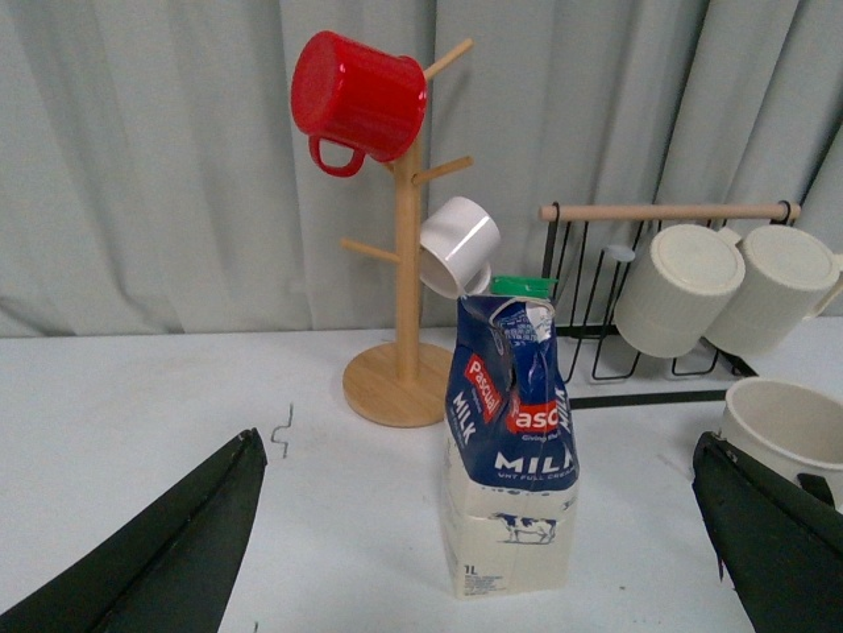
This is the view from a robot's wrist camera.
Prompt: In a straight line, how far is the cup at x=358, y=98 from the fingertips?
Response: It measures 29.1 centimeters.

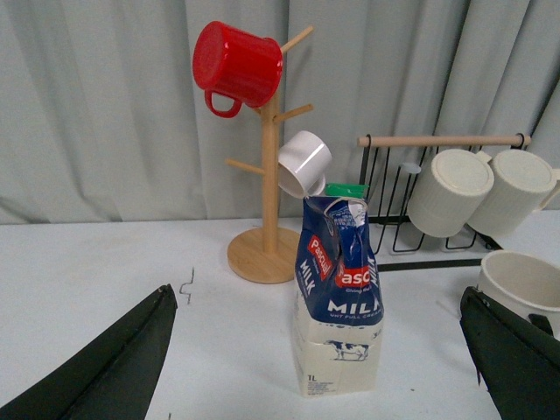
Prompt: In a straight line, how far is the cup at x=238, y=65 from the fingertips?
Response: It measures 29.1 centimeters.

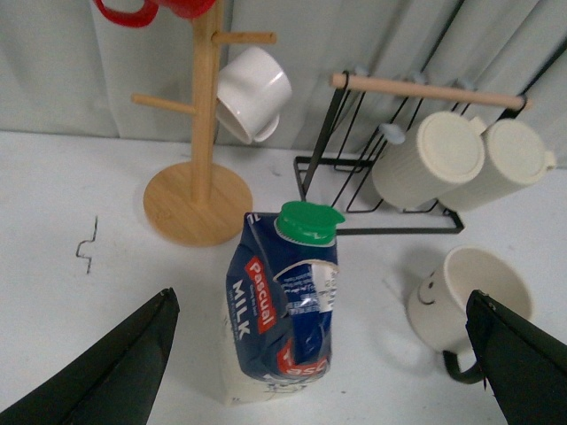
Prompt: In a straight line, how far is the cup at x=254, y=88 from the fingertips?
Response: It measures 26.9 centimeters.

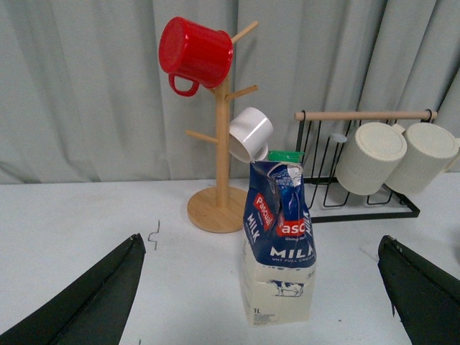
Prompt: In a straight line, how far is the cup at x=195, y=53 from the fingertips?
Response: It measures 29.0 centimeters.

